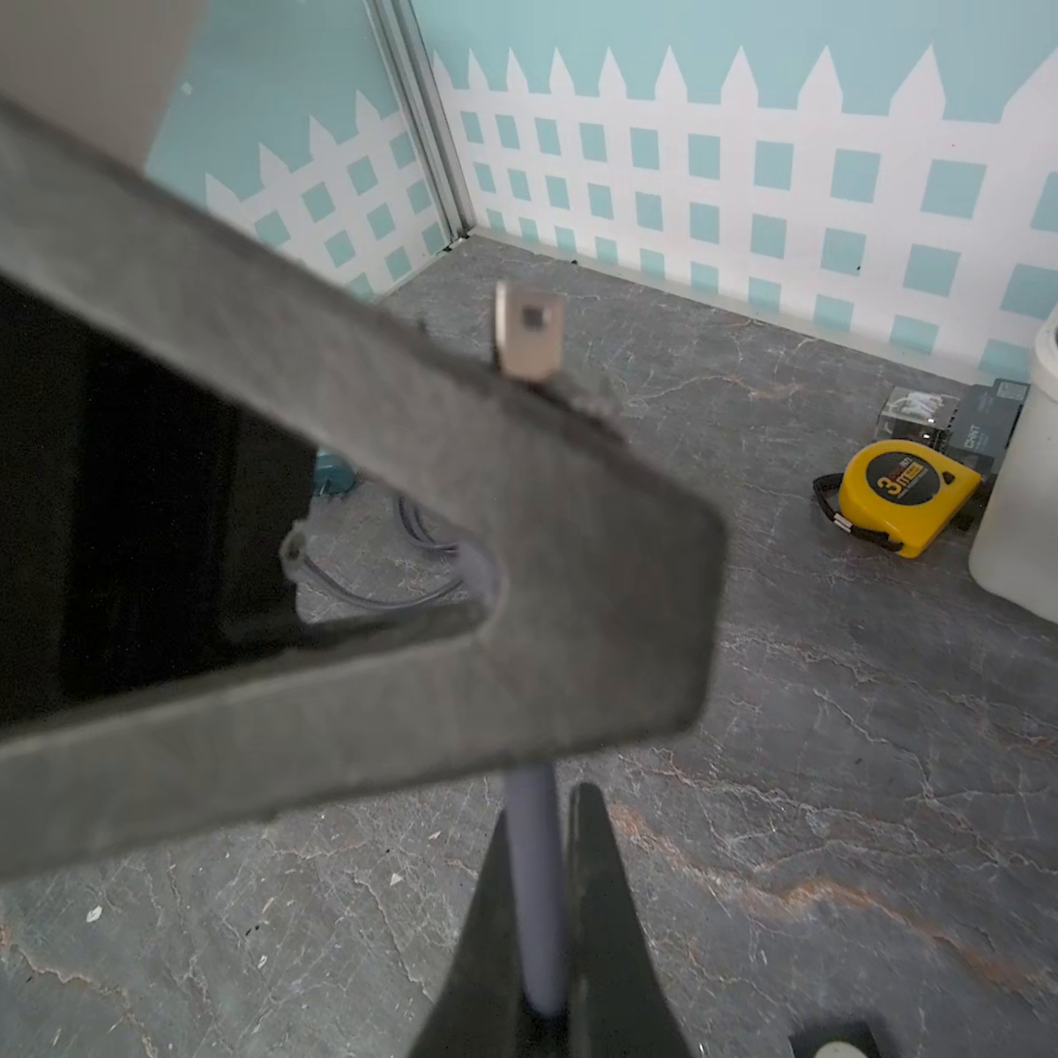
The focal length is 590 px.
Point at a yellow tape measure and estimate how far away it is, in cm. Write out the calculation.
Position in the image: (900, 487)
Endpoints: (868, 540), (917, 443)
Span in pixels = √((917 - 868)² + (540 - 443)²) = 109 px
Physical span ≈ 6.1 cm
Distance = focal length × physical span / span in pixels = 590 × 6.1 / 109 = 33.0 cm
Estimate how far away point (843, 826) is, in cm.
25.1
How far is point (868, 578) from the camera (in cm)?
31.5
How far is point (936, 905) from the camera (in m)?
0.228
